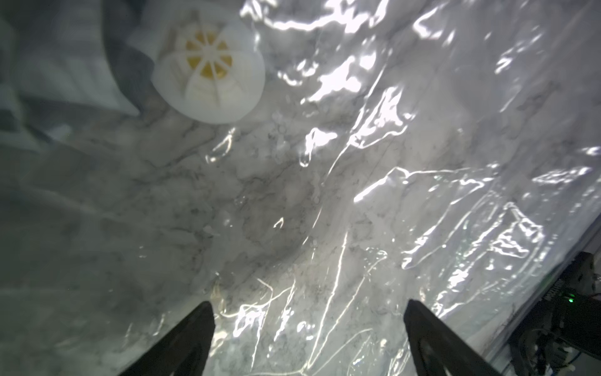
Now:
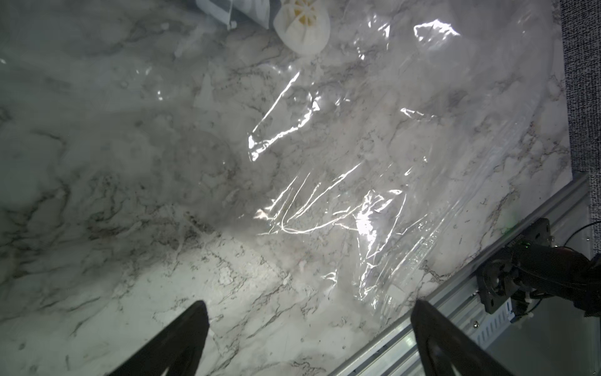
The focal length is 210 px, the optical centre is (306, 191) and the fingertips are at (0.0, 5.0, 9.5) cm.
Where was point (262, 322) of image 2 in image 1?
out of view
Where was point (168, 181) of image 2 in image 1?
out of view
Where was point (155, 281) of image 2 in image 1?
out of view
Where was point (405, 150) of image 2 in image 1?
[416, 221]
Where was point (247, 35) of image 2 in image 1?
[151, 115]
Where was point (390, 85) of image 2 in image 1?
[391, 139]
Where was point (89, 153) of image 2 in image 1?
out of view
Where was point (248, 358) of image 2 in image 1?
out of view
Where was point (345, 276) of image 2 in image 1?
out of view
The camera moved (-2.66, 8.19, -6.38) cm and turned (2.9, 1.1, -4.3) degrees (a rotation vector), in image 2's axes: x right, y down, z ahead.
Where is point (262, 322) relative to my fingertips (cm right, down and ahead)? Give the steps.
Same point in image 1: out of view, so can't triangulate
Depth: about 18.2 cm
Right of the camera: about -3.9 cm
Down from the camera: about 10.6 cm
Offset = (right, down, depth) - fingertips = (-3.9, 10.6, 18.2) - (0.0, 5.0, 9.5) = (-3.9, 5.6, 8.7) cm
If I closed now, would that point be between the fingertips? no
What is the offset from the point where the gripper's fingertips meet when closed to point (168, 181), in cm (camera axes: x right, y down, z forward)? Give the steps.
Same point in image 1: out of view, so can't triangulate
Depth: about 14.9 cm
Right of the camera = (x - centre x) * depth / focal length = (168 - 306) * 14.9 / 210 = -9.8 cm
Down from the camera = (y - centre y) * depth / focal length = (181 - 191) * 14.9 / 210 = -0.7 cm
Offset = (right, down, depth) - fingertips = (-9.8, -0.7, 14.9) - (0.0, 5.0, 9.5) = (-9.8, -5.7, 5.4) cm
If I closed now, would that point be between the fingertips? no
